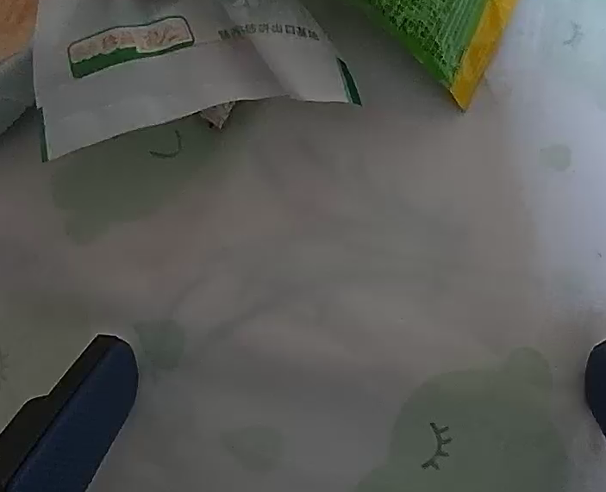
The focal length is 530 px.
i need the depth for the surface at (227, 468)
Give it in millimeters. 110 mm.
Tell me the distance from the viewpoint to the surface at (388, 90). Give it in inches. 5.2 in.
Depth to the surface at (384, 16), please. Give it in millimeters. 116 mm.
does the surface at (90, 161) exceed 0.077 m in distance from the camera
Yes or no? Yes.
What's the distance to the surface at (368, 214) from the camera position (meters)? 0.123 m.
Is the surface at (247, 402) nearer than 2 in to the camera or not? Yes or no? No.
